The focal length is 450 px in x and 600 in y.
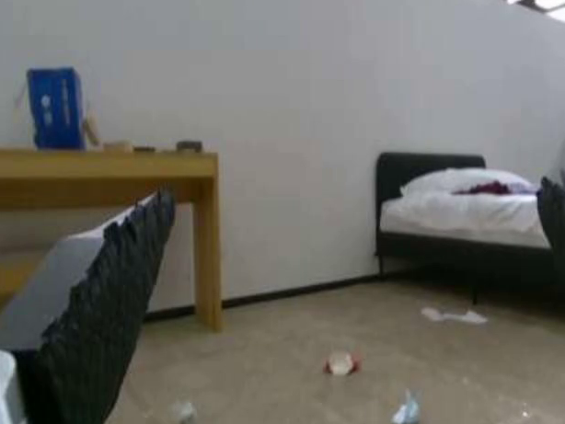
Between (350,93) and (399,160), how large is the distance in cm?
62.4

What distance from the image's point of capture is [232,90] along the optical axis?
10.044 ft

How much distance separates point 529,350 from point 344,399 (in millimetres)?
989

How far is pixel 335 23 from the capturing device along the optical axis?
11.284 feet

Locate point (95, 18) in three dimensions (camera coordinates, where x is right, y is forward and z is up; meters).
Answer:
(-1.064, 2.663, 0.836)

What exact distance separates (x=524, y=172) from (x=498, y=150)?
47.9cm

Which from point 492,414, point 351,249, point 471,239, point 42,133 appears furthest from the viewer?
point 351,249

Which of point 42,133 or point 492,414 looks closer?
point 492,414

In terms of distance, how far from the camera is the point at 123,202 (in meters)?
2.652

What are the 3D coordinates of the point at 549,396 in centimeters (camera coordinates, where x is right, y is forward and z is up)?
(100.0, 157.7, -51.9)

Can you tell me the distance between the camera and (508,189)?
3060 mm

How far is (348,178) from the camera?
351.4cm

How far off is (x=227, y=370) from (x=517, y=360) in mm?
1298

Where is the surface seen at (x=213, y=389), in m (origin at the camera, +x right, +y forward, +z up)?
(-0.271, 1.841, -0.537)

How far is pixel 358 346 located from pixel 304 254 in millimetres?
1163

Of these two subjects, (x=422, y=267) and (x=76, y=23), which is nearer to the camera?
(x=76, y=23)

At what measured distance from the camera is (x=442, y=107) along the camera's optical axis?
13.128 ft

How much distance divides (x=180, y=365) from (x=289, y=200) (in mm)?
1395

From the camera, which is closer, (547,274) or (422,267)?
(547,274)

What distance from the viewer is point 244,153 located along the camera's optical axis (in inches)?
122.19

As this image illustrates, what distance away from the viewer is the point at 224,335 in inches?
99.88

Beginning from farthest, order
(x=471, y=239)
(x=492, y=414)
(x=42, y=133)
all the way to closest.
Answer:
1. (x=471, y=239)
2. (x=42, y=133)
3. (x=492, y=414)

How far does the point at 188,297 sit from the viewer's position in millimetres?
2941
